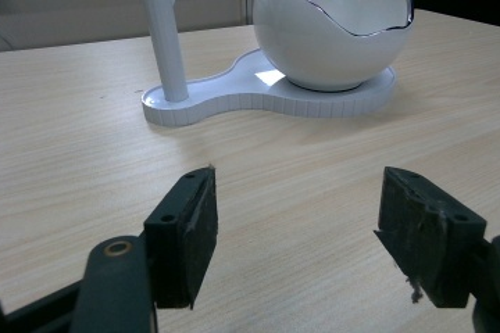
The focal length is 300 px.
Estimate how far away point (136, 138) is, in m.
0.220
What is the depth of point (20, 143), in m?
0.206
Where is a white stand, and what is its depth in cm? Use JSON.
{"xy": [253, 86], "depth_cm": 26.7}
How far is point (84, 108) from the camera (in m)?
0.256
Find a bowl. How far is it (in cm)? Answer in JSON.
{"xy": [331, 40], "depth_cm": 21.3}
